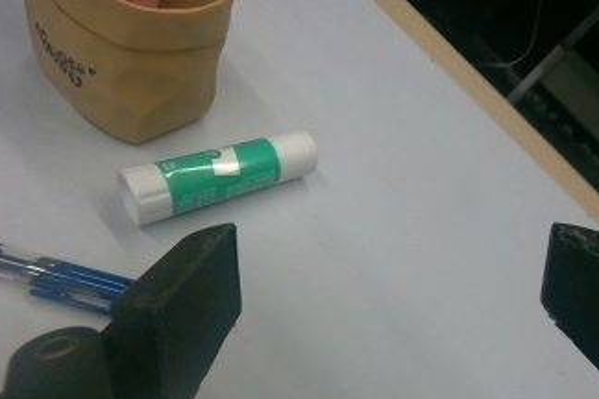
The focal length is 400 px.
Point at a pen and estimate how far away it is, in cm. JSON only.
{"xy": [37, 272], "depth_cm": 14.5}
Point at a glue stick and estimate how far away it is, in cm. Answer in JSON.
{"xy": [215, 176], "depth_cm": 18.3}
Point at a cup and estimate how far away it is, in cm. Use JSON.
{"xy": [132, 63], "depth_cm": 16.0}
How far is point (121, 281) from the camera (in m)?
0.156
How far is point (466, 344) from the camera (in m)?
0.225
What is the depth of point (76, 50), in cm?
15.9
